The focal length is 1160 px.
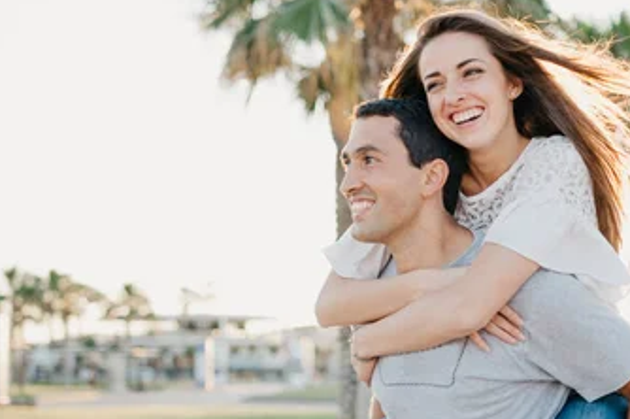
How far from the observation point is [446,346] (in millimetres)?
2622

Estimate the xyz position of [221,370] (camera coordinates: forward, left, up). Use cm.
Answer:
(6512, 523, -905)

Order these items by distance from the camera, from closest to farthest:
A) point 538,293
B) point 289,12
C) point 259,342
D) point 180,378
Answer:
point 538,293 → point 289,12 → point 180,378 → point 259,342

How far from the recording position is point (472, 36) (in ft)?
9.39

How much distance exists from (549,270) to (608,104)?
71cm

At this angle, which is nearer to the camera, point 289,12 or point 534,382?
point 534,382

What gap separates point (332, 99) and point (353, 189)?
1616 centimetres

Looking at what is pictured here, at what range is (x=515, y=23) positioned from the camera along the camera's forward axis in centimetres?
322

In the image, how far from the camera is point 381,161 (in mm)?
2700

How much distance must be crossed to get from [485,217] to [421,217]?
218mm

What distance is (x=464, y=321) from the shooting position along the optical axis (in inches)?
97.6

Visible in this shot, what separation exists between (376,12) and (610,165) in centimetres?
1531

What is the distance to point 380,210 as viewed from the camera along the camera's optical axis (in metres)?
2.71

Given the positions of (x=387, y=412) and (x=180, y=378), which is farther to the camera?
(x=180, y=378)

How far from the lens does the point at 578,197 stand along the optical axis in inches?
105

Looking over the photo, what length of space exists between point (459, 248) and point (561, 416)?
519mm

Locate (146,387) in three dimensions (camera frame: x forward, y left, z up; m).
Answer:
(50.00, 7.23, -7.65)

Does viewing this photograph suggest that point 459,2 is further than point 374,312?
Yes

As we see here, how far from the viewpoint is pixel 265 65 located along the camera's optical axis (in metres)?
18.0

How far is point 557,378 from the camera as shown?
2466 mm

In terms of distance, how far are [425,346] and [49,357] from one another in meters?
70.1

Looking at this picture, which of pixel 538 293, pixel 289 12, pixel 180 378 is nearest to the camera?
pixel 538 293

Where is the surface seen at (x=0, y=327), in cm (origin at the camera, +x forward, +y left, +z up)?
(2706, 718, -272)
